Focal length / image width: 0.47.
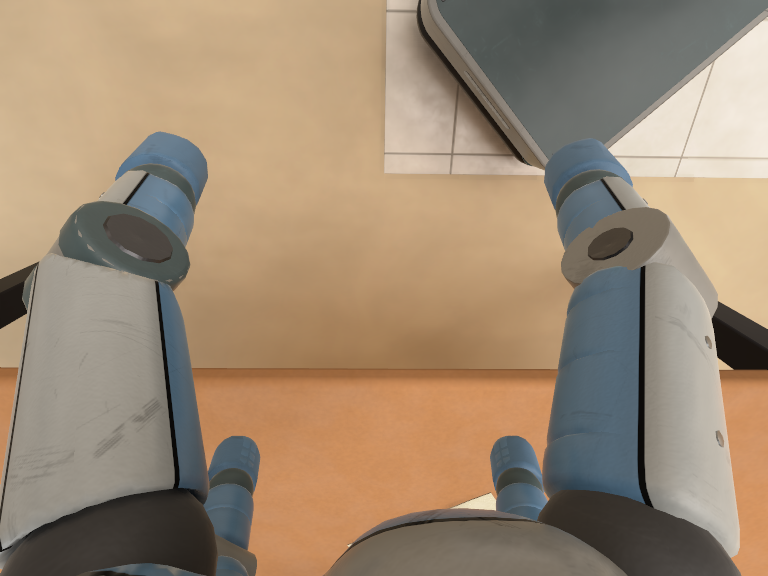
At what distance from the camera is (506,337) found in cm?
121.9

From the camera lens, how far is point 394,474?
0.429 metres

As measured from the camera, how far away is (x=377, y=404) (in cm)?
38.4

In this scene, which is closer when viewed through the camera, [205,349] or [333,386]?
[333,386]

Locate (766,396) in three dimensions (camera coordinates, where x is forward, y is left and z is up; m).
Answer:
(0.387, -0.393, -0.111)

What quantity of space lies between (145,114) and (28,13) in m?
0.286

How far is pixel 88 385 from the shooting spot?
0.050 m

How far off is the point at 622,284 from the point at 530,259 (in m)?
1.111

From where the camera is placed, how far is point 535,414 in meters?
0.393

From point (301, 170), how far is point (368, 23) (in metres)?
0.368

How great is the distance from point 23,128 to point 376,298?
994 millimetres

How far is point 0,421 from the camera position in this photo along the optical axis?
0.387m

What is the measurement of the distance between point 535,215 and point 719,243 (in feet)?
1.826

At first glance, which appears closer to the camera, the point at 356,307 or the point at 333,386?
the point at 333,386

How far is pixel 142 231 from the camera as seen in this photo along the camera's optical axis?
0.075 meters

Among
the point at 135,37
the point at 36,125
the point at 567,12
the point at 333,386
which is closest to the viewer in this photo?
the point at 333,386

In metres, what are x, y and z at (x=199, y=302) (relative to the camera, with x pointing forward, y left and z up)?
(1.149, 0.563, -0.044)

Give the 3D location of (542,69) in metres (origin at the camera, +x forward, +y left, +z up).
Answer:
(0.675, -0.284, 0.392)

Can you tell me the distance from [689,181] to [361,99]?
2.946 feet

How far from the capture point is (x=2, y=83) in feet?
2.924

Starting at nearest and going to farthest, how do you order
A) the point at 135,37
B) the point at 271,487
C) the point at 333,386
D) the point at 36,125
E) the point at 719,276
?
the point at 333,386
the point at 271,487
the point at 135,37
the point at 36,125
the point at 719,276

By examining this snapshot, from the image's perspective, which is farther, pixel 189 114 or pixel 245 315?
pixel 245 315

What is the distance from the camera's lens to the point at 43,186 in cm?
99.5
